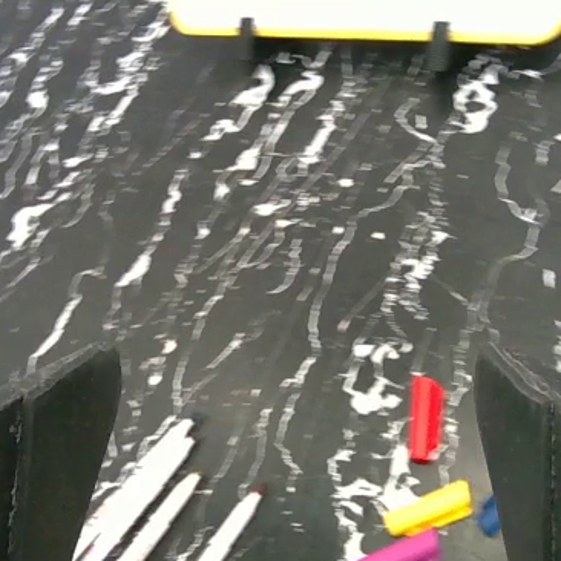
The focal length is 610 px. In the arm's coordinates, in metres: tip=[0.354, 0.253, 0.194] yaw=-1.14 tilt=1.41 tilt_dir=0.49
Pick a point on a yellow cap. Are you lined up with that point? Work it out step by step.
Yellow cap: at (428, 508)
Where the gripper would land if lowered straight down: (420, 490)
Error right in the image ≈ 0.004 m
Error up in the image ≈ -0.010 m
Image right, in the arm's axes = (cos(yaw), sin(yaw)) = (cos(-1.14), sin(-1.14)) = (0.418, -0.909)
Image up, in the arm's axes = (-sin(yaw), cos(yaw)) = (0.909, 0.418)
Move = error right · image right + error up · image up = 0.004 · (0.418, -0.909) + (-0.010) · (0.909, 0.418) = (-0.007, -0.008) m
Target = tip + move = (0.354, 0.253) + (-0.007, -0.008) = (0.347, 0.245) m
Length of the move = √((-0.007)² + (-0.008)²) = 0.011 m
Lined up (within 0.02 m)? 0.011 < 0.02, so yes
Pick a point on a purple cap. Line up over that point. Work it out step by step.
Purple cap: at (397, 554)
Where the gripper would land if lowered straight down: (420, 490)
Error right in the image ≈ -0.012 m
Error up in the image ≈ -0.029 m
Image right, in the arm's axes = (cos(yaw), sin(yaw)) = (cos(-1.14), sin(-1.14)) = (0.418, -0.909)
Image up, in the arm's axes = (-sin(yaw), cos(yaw)) = (0.909, 0.418)
Move = error right · image right + error up · image up = -0.012 · (0.418, -0.909) + (-0.029) · (0.909, 0.418) = (-0.031, -0.001) m
Target = tip + move = (0.354, 0.253) + (-0.031, -0.001) = (0.323, 0.252) m
Length of the move = √((-0.031)² + (-0.001)²) = 0.031 m
Lined up already (within 0.02 m)? 0.031 ≥ 0.02, so no
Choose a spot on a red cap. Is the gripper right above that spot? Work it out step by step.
Red cap: at (423, 416)
Where the gripper would land if lowered straight down: (420, 490)
Error right in the image ≈ 0.007 m
Error up in the image ≈ 0.033 m
Image right, in the arm's axes = (cos(yaw), sin(yaw)) = (cos(-1.14), sin(-1.14)) = (0.418, -0.909)
Image up, in the arm's axes = (-sin(yaw), cos(yaw)) = (0.909, 0.418)
Move = error right · image right + error up · image up = 0.007 · (0.418, -0.909) + 0.033 · (0.909, 0.418) = (0.033, 0.007) m
Target = tip + move = (0.354, 0.253) + (0.033, 0.007) = (0.387, 0.260) m
Length of the move = √(0.033² + 0.007²) = 0.034 m
Lined up (within 0.02 m)? 0.034 ≥ 0.02, so no
